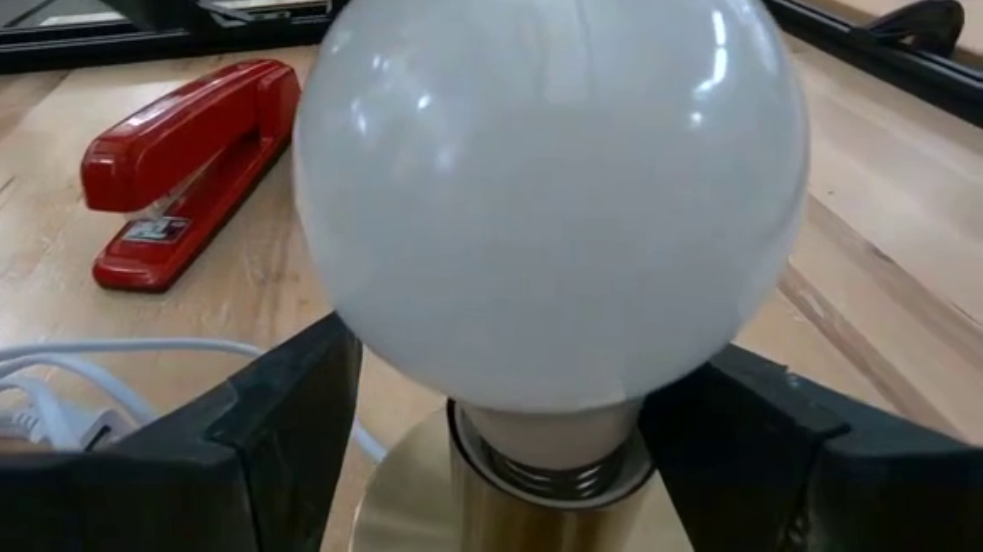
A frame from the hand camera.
lateral and vertical TCP move to the brass-coloured socket @ 482,510: 3 millimetres to the left, then 21 millimetres down.
